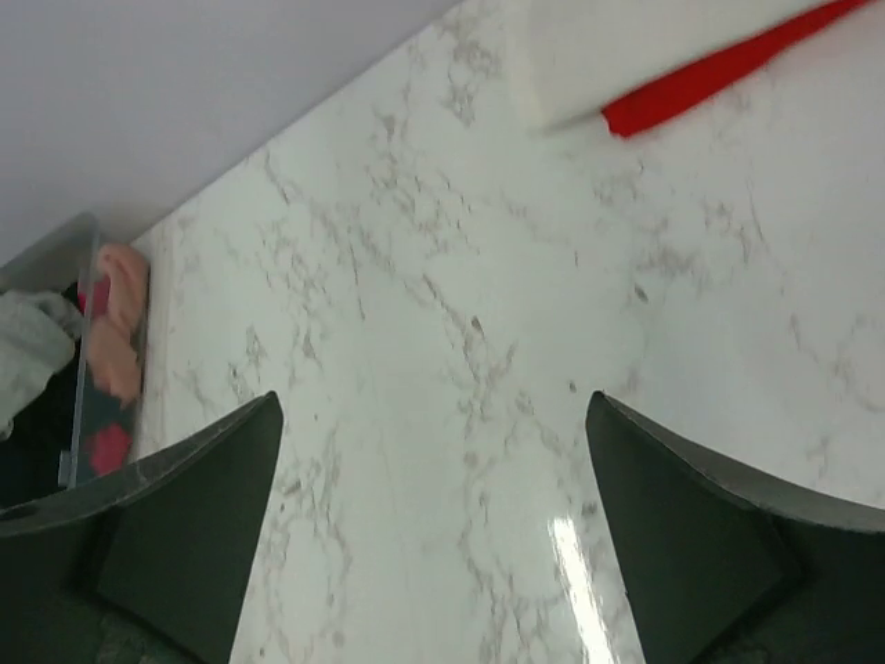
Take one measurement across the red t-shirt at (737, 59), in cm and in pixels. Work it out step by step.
Real size ≈ 2.3 cm
Edges: (731, 46), (746, 76)
Size in pixels = √((746 − 731)² + (76 − 46)²) = 34 px
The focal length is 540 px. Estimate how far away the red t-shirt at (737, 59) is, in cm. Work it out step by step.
Depth = focal length × real size / size in pixels = 540 × 2.3 / 34 = 36.5 cm
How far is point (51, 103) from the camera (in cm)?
54.2
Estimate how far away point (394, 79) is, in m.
0.547
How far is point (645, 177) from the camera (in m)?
0.386
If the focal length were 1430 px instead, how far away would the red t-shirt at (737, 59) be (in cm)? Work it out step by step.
Depth = focal length × real size / size in pixels = 1430 × 2.3 / 34 = 96.7 cm
